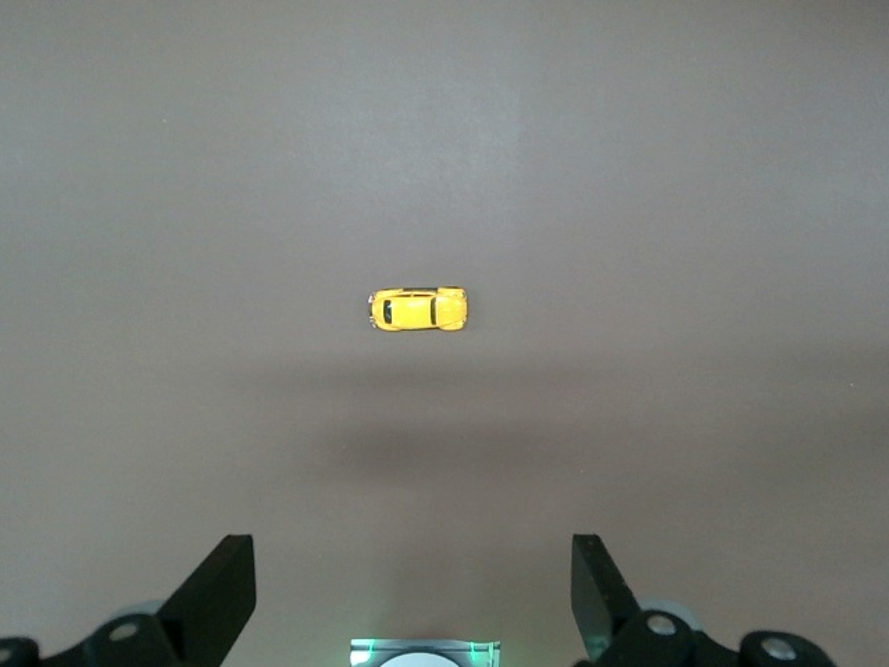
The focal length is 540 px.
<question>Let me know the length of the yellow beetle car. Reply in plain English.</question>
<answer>I'd say 10.6 cm.</answer>
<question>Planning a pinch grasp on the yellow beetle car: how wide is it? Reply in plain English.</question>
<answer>That'd be about 4.4 cm.</answer>
